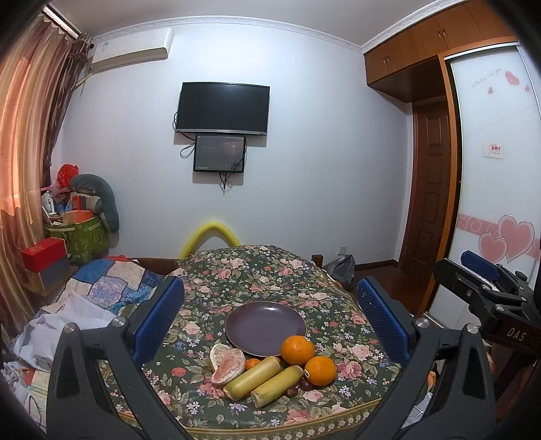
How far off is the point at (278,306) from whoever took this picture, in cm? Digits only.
52.8

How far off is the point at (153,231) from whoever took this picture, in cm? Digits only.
155.3

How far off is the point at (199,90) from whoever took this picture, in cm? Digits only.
135.1

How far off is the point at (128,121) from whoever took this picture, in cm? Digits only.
131.5

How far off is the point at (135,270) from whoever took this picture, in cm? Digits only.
92.6

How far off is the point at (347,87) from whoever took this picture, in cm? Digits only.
167.3

